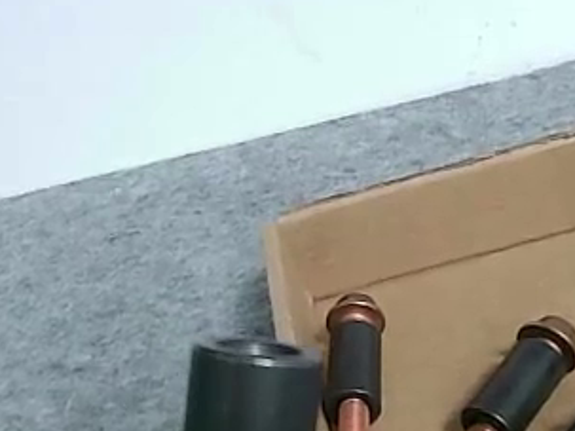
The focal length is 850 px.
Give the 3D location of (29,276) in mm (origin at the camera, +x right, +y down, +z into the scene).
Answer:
(-121, 28, 399)

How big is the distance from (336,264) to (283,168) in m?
0.12

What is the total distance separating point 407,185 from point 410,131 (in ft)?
0.40

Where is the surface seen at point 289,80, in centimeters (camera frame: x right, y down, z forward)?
(0.1, -6.8, 44.7)

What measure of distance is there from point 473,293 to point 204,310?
0.353ft

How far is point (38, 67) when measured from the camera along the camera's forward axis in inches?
17.26

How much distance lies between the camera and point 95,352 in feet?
1.10

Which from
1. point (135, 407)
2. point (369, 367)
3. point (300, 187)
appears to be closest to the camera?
point (369, 367)

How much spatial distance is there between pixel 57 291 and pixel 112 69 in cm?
12.3

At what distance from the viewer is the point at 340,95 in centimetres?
45.2

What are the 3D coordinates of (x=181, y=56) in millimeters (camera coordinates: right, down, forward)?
(-53, -79, 438)

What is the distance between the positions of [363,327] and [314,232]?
0.143 feet

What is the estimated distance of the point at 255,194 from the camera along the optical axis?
0.41 meters

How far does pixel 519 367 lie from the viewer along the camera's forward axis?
25.3cm

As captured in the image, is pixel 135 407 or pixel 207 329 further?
pixel 207 329

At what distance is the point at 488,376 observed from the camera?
273 mm

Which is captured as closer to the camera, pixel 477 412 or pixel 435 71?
pixel 477 412

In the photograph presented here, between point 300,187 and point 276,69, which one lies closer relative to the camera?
point 300,187

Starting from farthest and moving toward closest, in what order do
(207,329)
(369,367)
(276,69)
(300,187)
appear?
(276,69) > (300,187) > (207,329) > (369,367)

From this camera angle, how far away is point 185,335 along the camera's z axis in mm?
332

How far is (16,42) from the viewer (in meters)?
0.43

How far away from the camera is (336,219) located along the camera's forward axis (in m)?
0.31

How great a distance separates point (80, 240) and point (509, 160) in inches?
8.31
